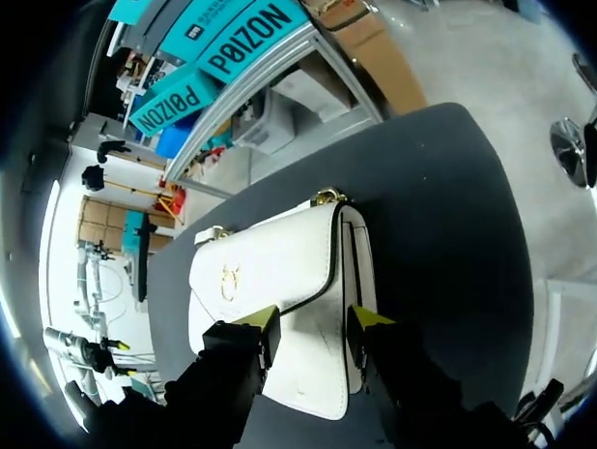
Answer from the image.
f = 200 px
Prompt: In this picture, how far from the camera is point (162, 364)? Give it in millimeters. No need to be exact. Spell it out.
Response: five hundred forty-four millimetres

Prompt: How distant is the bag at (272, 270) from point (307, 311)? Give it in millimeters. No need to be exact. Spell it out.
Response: thirty-six millimetres

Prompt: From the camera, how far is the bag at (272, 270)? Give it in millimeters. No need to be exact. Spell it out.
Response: one hundred twenty-eight millimetres

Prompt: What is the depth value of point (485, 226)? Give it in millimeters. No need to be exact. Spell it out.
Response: ninety-one millimetres

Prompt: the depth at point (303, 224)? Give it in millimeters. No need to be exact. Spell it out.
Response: one hundred twenty-four millimetres

